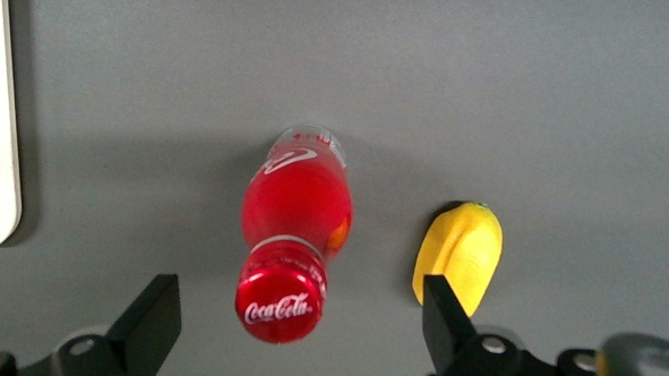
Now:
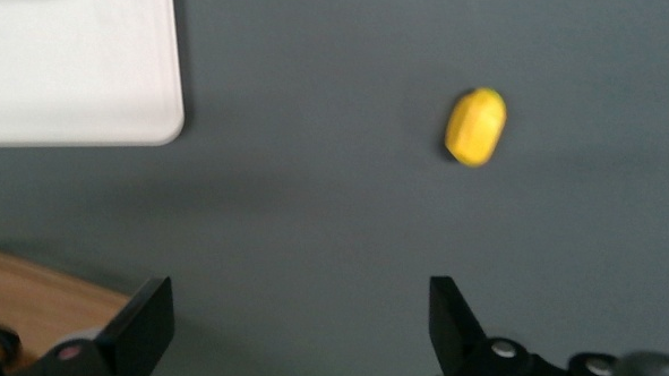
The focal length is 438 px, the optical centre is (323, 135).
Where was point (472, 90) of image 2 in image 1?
[455, 204]
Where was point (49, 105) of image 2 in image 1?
out of view
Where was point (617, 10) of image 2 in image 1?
out of view
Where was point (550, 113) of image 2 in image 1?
[575, 242]
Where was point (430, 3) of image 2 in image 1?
[392, 73]
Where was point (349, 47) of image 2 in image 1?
[269, 131]
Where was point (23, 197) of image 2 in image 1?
out of view
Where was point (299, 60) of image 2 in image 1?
[194, 147]
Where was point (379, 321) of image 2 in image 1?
out of view
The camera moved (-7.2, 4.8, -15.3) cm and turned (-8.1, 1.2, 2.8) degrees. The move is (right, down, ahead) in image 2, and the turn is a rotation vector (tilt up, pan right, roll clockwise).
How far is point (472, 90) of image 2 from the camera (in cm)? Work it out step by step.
Match in image 1: (455, 204)
Lens distortion: small
With the camera's turn undone = (455, 204) rotated by (8.1, -1.2, -2.8) degrees = (445, 135)
Parallax in y = 135 - 90 = 45 px
Pixels from centre = 135 - 135 = 0 px
Depth = (focal length * move down - pixels from centre * move ahead) / parallax = (438 * 4.8 - 0 * (-15.3)) / 45 = (2102.4 - 0) / 45 = 2102.4 / 45 = 46.7 cm
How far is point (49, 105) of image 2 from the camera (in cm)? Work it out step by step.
Match in image 1: out of view, so can't triangulate
Depth by eye ~ 45.6 cm
